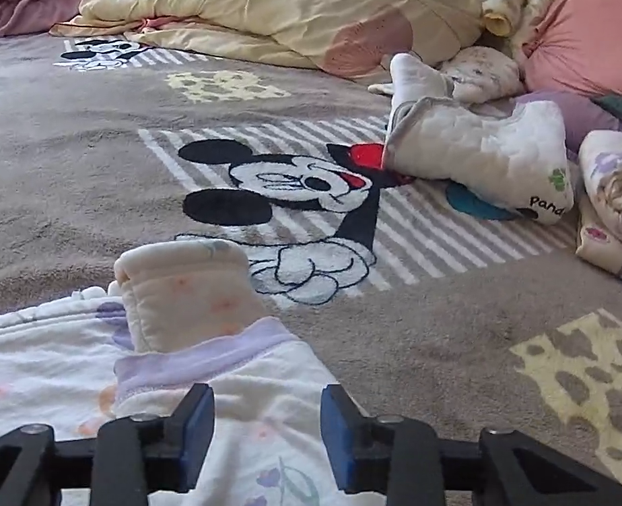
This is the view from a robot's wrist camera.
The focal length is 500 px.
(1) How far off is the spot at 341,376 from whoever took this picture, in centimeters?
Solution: 25.6
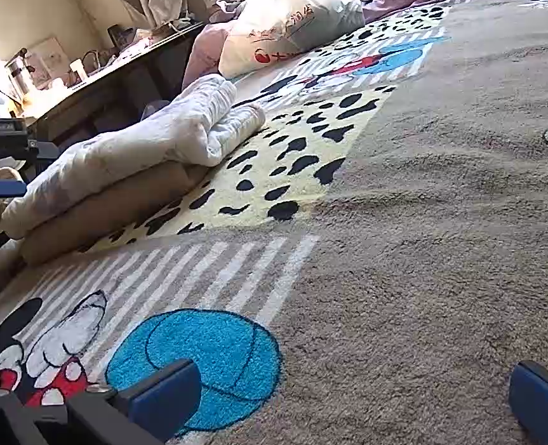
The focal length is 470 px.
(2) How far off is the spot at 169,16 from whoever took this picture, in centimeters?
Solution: 179.1
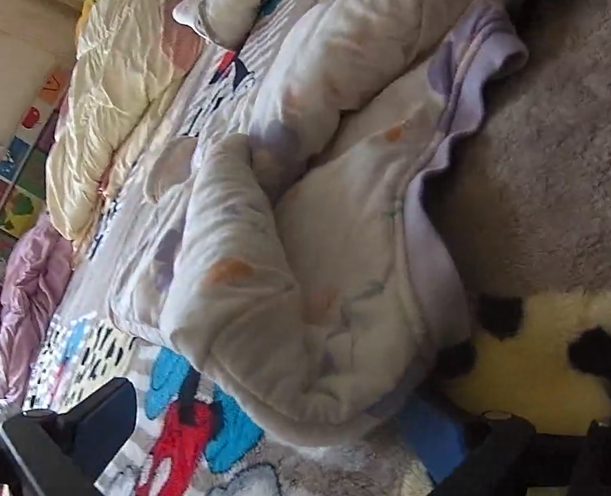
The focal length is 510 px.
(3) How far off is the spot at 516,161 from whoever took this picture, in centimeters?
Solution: 14.4
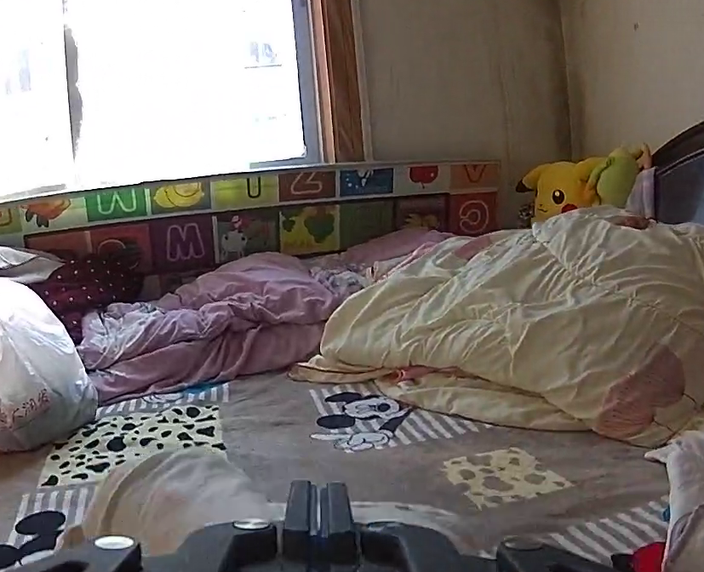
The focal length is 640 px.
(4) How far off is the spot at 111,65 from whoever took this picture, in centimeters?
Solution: 161.9
